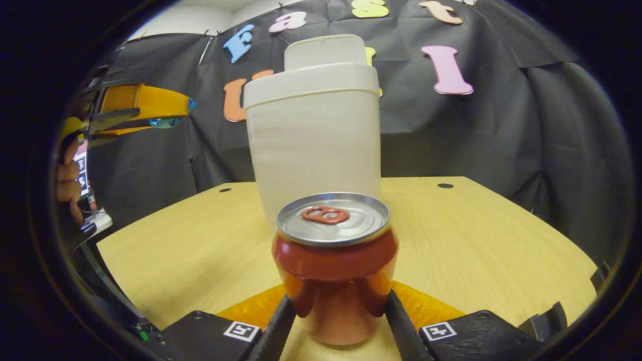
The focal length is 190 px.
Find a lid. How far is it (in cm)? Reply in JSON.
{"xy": [332, 219], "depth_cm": 9.3}
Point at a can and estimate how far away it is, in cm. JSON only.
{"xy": [335, 244], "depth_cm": 7.6}
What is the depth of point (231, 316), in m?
0.078
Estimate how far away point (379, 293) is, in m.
0.092
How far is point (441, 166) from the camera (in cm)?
71.1
